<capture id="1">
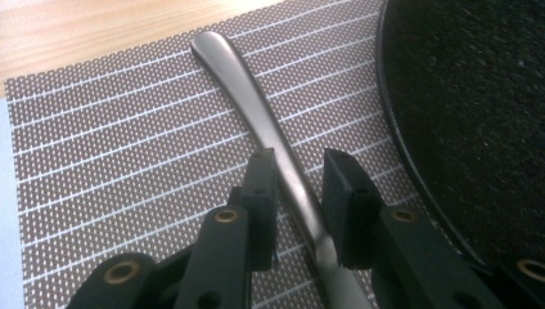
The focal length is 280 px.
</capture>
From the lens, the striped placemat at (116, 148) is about 11.5 cm away.
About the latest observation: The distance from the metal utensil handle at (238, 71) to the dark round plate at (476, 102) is 10.0 cm.
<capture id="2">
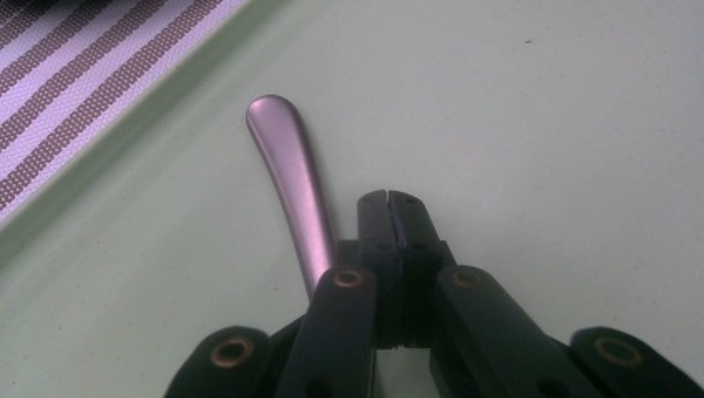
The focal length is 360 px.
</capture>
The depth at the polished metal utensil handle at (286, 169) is 12.3 cm.
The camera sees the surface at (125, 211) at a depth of 12.5 cm.
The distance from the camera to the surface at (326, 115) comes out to 13.2 cm.
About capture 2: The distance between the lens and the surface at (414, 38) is 14.1 cm.
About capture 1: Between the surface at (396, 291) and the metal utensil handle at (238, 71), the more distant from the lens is the metal utensil handle at (238, 71).
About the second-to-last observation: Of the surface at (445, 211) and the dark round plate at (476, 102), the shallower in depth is the surface at (445, 211).
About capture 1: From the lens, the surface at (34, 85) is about 12.4 cm away.
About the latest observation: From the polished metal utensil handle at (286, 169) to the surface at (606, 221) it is 10.5 cm.
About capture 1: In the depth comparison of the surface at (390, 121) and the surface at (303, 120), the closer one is the surface at (390, 121).
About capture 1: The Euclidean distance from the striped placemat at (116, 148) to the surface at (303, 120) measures 8.0 cm.
